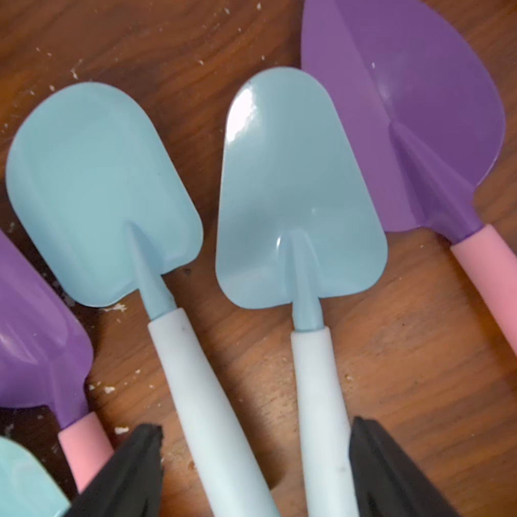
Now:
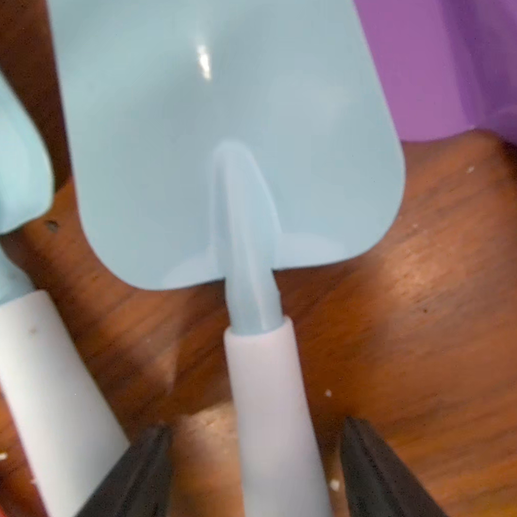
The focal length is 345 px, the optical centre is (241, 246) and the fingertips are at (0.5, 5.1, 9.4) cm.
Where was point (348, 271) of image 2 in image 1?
[358, 301]
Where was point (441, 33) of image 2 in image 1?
[400, 180]
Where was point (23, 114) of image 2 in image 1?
[192, 207]
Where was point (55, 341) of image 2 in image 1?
[192, 337]
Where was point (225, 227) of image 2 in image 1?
[292, 272]
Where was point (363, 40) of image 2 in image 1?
[362, 182]
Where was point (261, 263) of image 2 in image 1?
[313, 292]
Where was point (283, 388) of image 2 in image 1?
[326, 364]
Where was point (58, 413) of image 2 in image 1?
[197, 379]
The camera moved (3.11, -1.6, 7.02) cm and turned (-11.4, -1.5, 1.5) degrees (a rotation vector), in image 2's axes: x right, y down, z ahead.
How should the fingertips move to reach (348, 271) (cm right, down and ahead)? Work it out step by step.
Match in image 1: (358, 301)
Lens distortion: small, but non-square pixels can throw off triangulation
Estimated depth ≈ 9.2 cm
Right of the camera = (x − centre x) × depth / focal length = (348 − 241) × 9.2 / 345 = 2.9 cm
Down from the camera = (y − centre y) × depth / focal length = (271 − 246) × 9.2 / 345 = 0.7 cm
Offset = (right, down, depth) − fingertips = (2.9, 0.7, 9.2) − (0.5, 5.1, 9.4) = (2.4, -4.4, -0.2) cm
If I closed now, would that point be between the fingertips? no
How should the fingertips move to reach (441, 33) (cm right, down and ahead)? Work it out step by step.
Match in image 1: (400, 180)
Lens distortion: small, but non-square pixels can throw off triangulation
Estimated depth ≈ 7.7 cm
Right of the camera ≈ 4.4 cm
Down from the camera ≈ -4.4 cm
Offset = (right, down, depth) − fingertips = (4.4, -4.4, 7.7) − (0.5, 5.1, 9.4) = (3.9, -9.5, -1.7) cm
If I closed now, would that point be between the fingertips? no
